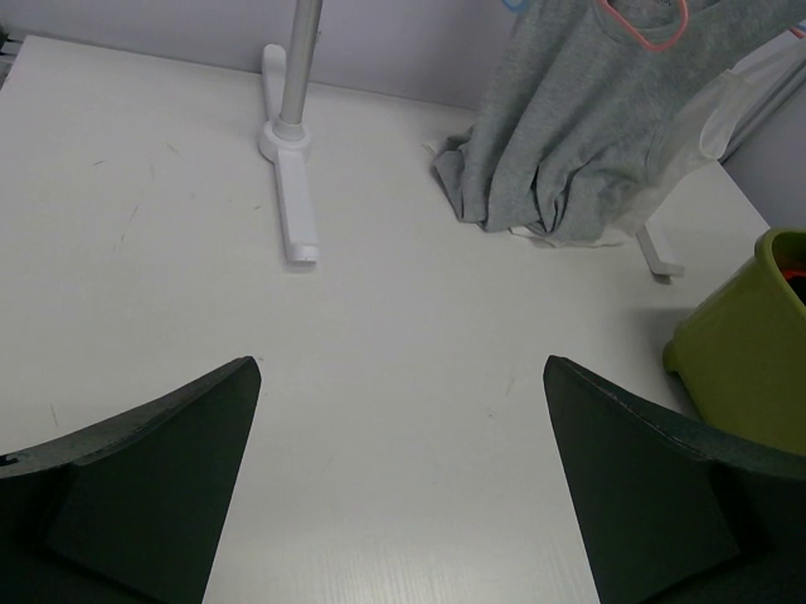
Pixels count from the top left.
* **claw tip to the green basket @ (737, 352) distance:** 17.7 inches
